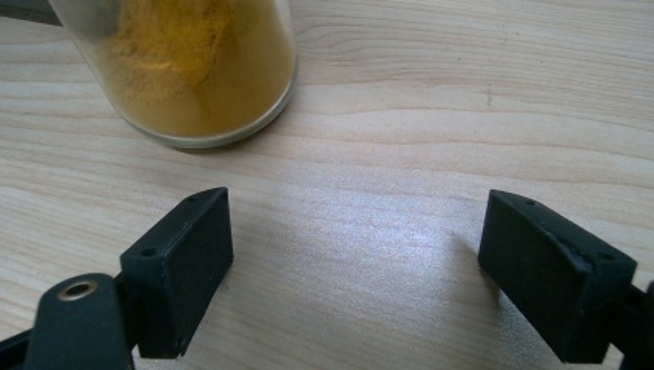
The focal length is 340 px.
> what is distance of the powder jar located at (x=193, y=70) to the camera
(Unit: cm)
approximately 12.4cm
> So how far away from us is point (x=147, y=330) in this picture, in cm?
approximately 7.1cm
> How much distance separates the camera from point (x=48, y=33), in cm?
approximately 19.9cm
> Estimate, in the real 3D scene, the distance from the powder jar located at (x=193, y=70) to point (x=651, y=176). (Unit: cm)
approximately 19.4cm
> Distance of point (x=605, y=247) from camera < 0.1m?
yes
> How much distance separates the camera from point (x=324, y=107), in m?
approximately 0.167m
